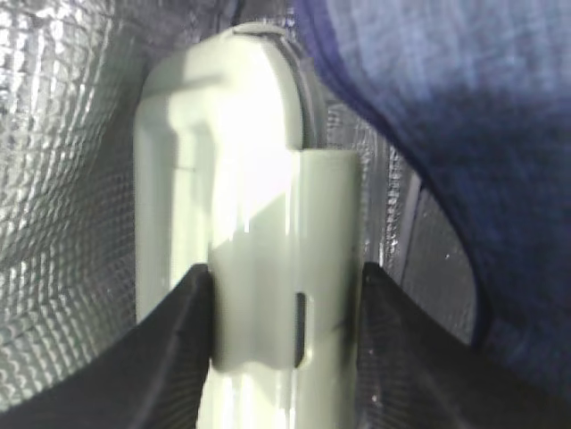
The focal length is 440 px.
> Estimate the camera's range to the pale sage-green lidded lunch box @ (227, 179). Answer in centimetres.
9.6
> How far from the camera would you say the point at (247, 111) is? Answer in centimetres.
9.5
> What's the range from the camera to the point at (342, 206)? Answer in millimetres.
95
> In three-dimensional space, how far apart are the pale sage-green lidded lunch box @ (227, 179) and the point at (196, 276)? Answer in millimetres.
26
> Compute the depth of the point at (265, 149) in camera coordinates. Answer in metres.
0.092
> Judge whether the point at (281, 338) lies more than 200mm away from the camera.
No.
